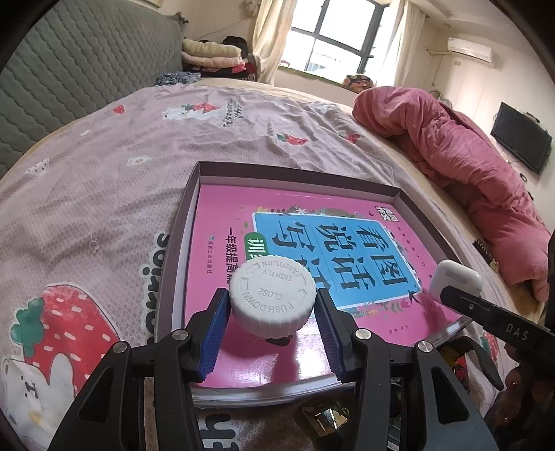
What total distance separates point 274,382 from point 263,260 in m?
0.077

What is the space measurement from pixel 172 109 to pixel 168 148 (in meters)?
0.259

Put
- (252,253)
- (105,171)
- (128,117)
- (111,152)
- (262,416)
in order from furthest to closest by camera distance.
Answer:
(128,117) → (111,152) → (105,171) → (252,253) → (262,416)

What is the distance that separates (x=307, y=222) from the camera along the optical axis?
225mm

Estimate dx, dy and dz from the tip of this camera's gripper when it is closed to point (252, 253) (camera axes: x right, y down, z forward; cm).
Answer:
(-1.8, -2.2, 5.0)

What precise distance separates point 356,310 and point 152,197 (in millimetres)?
227

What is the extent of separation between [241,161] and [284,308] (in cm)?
26.3

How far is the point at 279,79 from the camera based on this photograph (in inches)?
87.12

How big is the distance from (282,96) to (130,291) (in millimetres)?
1220

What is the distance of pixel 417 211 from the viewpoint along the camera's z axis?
0.873ft

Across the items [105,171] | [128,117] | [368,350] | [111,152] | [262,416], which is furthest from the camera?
[128,117]

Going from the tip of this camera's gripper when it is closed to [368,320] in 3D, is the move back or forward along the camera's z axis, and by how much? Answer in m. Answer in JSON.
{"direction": "forward", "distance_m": 0.021}

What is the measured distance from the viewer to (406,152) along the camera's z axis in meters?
0.750

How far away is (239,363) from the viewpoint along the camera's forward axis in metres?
0.113

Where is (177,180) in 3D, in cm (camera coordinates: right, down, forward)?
(-11.6, -7.0, 23.4)

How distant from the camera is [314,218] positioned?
0.233 metres

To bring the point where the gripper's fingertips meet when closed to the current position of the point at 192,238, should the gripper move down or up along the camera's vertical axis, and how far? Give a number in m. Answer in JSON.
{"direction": "up", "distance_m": 0.034}

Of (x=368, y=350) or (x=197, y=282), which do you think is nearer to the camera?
(x=368, y=350)

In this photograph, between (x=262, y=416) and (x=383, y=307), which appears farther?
(x=383, y=307)

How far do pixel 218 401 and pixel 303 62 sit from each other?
378.6 centimetres

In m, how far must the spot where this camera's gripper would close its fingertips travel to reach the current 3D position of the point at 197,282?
0.058

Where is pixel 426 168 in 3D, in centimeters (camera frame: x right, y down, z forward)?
(57.5, -26.4, 62.6)

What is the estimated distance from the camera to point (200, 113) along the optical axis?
17.50 inches

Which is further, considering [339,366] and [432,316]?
[432,316]

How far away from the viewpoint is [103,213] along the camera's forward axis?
164mm

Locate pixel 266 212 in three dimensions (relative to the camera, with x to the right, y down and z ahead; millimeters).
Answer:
(-8, -27, 225)

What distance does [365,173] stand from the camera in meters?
0.384
